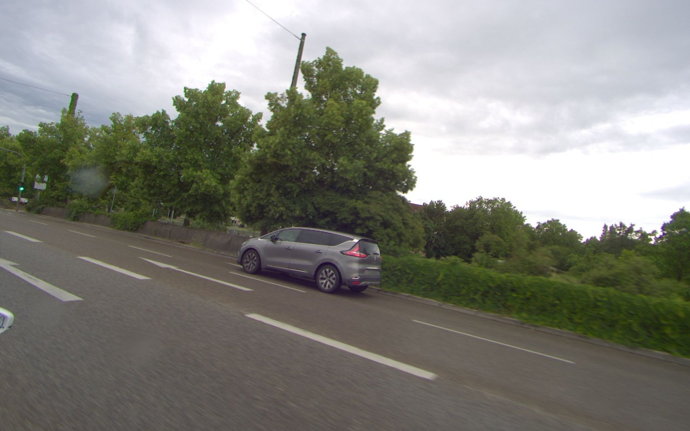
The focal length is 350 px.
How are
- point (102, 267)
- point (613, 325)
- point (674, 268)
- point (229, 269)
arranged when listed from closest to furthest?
1. point (102, 267)
2. point (613, 325)
3. point (229, 269)
4. point (674, 268)

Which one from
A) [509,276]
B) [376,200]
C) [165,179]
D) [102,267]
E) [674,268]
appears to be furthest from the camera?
[674,268]

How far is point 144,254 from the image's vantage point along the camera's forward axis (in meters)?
11.9

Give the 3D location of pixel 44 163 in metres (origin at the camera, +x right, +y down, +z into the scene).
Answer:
(-26.12, -5.14, 30.70)

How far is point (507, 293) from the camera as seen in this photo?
393 inches

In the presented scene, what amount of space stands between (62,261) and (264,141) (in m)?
8.18

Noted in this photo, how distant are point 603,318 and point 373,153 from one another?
9263mm

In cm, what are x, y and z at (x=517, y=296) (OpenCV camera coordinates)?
(476, 192, 988)

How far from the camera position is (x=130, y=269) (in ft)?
26.9

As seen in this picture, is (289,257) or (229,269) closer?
(289,257)

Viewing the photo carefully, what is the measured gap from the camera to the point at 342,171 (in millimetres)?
13702

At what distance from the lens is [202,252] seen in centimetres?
1632

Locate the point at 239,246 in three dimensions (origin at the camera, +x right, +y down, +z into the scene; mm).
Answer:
(-4833, 940, 16083)

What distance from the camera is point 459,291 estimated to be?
10.7 metres

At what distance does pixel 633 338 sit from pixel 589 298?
1.17m

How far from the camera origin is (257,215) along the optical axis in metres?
15.9

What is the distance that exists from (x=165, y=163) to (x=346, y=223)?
11846mm

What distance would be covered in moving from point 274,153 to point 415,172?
5737mm

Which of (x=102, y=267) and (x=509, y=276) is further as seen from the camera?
(x=509, y=276)

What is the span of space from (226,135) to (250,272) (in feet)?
42.8

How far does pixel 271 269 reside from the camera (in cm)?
1061

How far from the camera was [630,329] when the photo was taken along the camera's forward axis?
8.47 meters

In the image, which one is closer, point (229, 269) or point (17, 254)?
point (17, 254)
